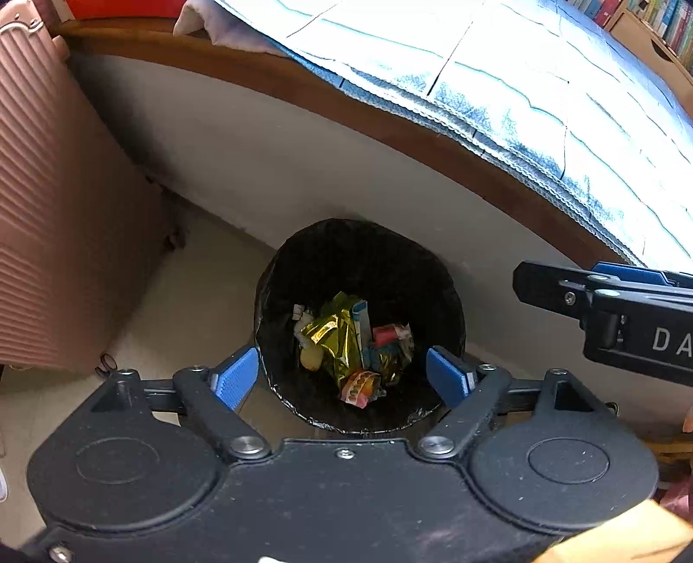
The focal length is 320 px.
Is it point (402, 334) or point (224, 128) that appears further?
point (402, 334)

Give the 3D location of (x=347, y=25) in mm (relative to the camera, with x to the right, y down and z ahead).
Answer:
(2, -200, 204)

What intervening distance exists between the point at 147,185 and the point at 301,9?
0.55m

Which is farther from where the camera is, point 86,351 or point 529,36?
point 86,351

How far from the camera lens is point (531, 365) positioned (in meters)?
0.64

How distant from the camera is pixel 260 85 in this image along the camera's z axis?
0.828 ft

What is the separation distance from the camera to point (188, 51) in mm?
229

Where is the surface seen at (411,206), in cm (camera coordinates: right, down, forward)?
(7.9, -8.0, 37.1)

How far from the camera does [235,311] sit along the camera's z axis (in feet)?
2.54

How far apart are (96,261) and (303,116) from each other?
0.54 m

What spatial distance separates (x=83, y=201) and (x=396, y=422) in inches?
24.82

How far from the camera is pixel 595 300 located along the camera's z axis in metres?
0.08

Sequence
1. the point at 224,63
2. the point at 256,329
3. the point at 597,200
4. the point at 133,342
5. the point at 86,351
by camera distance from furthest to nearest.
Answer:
the point at 133,342 > the point at 86,351 > the point at 256,329 > the point at 224,63 > the point at 597,200

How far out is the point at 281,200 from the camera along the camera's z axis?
1.723ft

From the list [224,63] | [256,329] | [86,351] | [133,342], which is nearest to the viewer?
[224,63]

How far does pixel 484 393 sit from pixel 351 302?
1.492 feet

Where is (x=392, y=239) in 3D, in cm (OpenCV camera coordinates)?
(6.7, -5.0, 45.3)

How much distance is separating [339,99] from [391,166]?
113 millimetres

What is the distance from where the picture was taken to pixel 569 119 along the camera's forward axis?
0.20 metres

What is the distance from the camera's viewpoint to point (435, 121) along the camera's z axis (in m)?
0.19

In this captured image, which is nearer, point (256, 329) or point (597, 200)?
point (597, 200)

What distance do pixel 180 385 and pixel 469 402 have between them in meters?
0.08

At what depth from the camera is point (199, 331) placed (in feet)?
2.46
